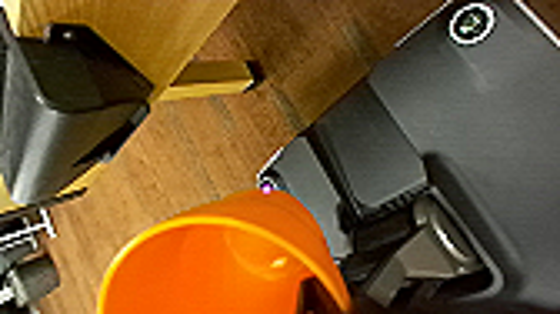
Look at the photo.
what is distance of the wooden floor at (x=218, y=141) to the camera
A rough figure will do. 1.32 metres
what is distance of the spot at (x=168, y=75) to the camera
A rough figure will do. 0.32 metres
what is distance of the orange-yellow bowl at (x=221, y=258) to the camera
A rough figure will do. 0.16 metres
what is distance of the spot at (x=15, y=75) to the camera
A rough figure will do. 0.19 metres
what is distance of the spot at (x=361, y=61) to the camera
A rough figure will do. 0.83 metres
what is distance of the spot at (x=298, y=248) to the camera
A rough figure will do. 0.11 metres
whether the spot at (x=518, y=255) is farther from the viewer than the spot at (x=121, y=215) no
